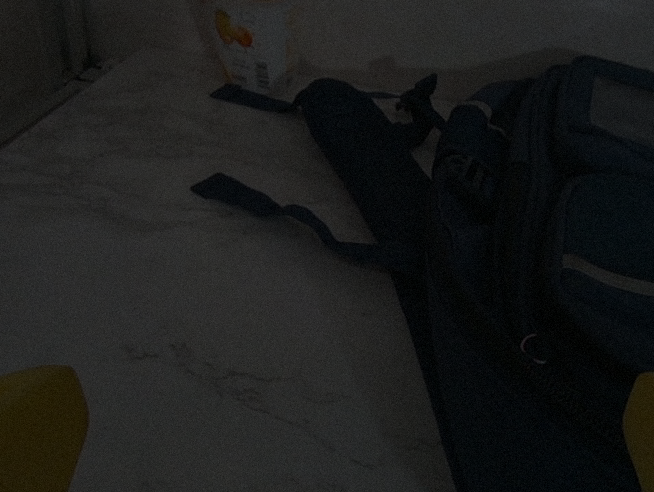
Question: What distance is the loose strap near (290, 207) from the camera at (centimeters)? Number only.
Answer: 31.2

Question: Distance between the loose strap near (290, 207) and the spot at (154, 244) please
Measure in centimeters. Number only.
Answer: 7.7

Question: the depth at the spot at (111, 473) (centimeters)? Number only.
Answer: 19.5

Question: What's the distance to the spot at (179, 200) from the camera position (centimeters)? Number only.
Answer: 32.2

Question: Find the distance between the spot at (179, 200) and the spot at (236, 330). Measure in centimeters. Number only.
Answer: 10.7

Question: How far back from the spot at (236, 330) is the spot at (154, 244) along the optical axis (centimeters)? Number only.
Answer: 4.0

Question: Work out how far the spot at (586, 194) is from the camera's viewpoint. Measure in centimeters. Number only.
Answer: 25.4

